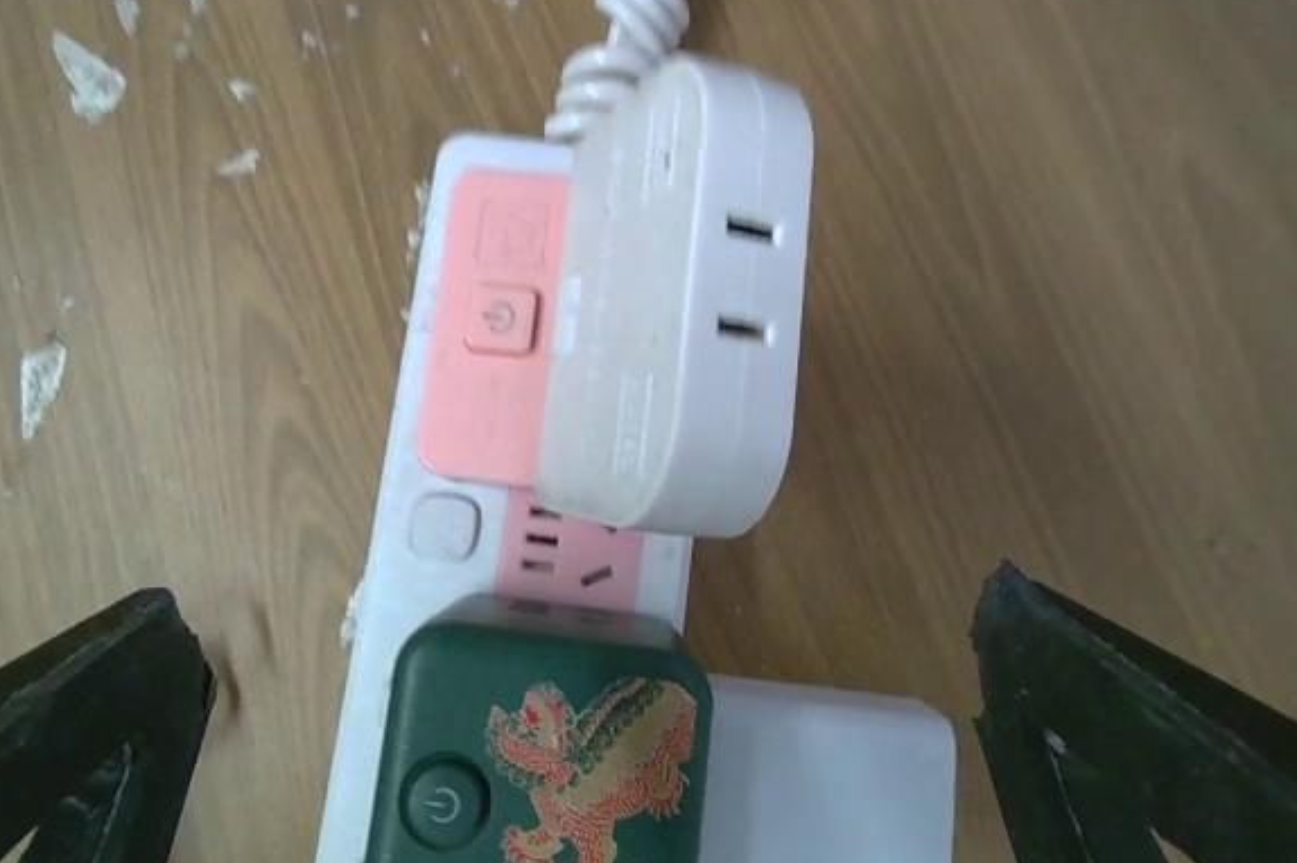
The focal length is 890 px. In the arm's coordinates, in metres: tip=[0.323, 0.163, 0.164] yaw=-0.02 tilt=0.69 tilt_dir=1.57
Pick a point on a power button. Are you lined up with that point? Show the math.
Power button: pixel (448, 794)
Where the gripper would land, going straight down: (598, 586)
Error right in the image ≈ -0.024 m
Error up in the image ≈ -0.030 m
Image right, in the arm's axes = (cos(yaw), sin(yaw)) = (cos(-0.02), sin(-0.02)) = (1.000, -0.020)
Image up, in the arm's axes = (-sin(yaw), cos(yaw)) = (0.020, 1.000)
Move = error right × image right + error up × image up = -0.024 × (1.000, -0.020) + (-0.030) × (0.020, 1.000) = (-0.025, -0.030) m
Goal = tip + move = (0.323, 0.163) + (-0.025, -0.030) = (0.298, 0.133) m
Distance to move = √((-0.025)² + (-0.030)²) = 0.039 m
Lined up (within 0.02 m)? 0.039 ≥ 0.02, so no
